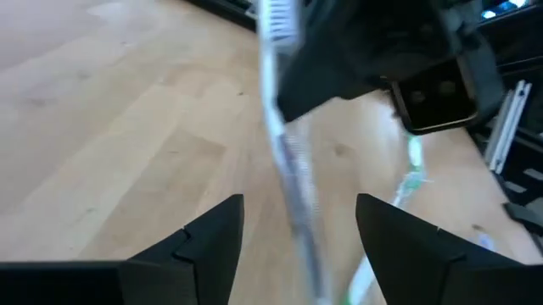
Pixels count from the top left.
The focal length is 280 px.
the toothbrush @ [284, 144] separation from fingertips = 24 millimetres
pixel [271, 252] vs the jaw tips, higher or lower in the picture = lower
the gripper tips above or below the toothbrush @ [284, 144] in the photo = below
